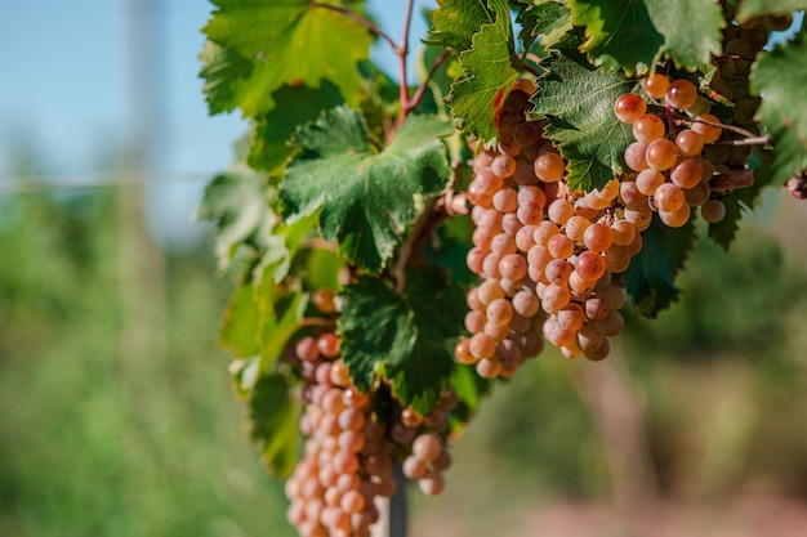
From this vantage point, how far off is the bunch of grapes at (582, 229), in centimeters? The camera is 57.8 centimeters from the bunch of grapes at (582, 229).
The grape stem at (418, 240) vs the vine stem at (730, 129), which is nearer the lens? It looks like the vine stem is nearer.
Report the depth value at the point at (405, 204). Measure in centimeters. That's 64.6 centimeters.
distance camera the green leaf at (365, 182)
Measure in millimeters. The camera is 653 millimeters from the green leaf at (365, 182).
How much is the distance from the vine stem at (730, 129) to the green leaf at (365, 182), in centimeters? About 19.1 centimeters, straight-line.
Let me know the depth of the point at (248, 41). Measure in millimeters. Approximately 732 millimeters.
